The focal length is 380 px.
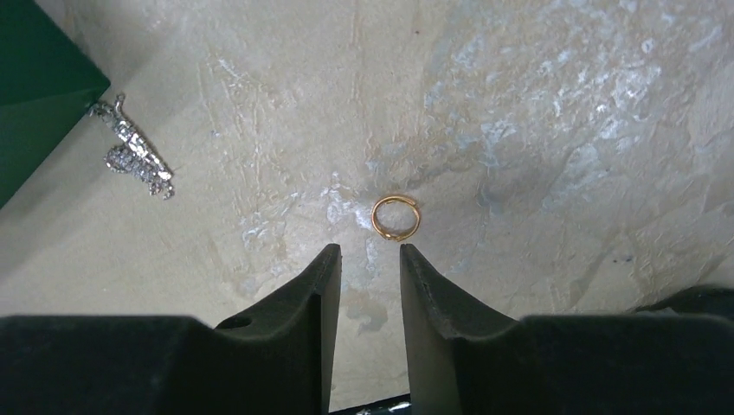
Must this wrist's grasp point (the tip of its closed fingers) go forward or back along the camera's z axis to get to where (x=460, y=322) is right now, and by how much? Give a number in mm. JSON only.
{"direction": "back", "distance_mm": 77}

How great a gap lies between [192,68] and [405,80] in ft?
0.288

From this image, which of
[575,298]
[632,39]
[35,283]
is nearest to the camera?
[632,39]

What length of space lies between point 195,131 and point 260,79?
40 mm

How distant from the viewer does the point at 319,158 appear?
0.535 ft

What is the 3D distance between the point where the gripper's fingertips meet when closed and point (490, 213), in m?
0.056

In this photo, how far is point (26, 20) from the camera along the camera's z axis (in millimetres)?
144

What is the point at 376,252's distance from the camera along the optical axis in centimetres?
18.0

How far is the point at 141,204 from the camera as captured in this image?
7.39 inches

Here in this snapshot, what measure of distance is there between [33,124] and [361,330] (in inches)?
6.71

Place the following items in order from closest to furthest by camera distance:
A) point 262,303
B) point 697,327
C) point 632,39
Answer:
1. point 697,327
2. point 262,303
3. point 632,39

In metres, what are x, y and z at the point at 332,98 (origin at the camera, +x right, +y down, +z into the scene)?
(-0.017, -0.046, 0.151)

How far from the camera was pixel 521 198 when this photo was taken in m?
0.158

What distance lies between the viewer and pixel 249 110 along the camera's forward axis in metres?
0.158

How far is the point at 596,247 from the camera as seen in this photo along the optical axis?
0.533ft

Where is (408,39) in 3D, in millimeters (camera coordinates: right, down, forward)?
(12, -64, 137)

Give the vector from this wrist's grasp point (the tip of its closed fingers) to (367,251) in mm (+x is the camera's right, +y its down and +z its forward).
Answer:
(-2, 3, 31)

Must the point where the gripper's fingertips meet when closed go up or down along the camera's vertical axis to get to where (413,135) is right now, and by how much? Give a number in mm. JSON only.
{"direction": "up", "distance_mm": 47}

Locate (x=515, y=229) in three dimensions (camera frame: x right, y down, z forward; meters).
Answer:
(0.062, 0.007, 0.164)

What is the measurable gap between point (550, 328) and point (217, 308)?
0.694 ft

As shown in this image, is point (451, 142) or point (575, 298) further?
point (575, 298)

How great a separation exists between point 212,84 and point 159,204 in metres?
0.070

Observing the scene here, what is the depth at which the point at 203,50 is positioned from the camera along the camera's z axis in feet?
0.491

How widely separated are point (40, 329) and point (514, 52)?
5.74 inches

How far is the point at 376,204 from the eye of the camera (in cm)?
16.8

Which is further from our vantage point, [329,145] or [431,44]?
[329,145]

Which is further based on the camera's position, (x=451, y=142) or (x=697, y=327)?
(x=451, y=142)
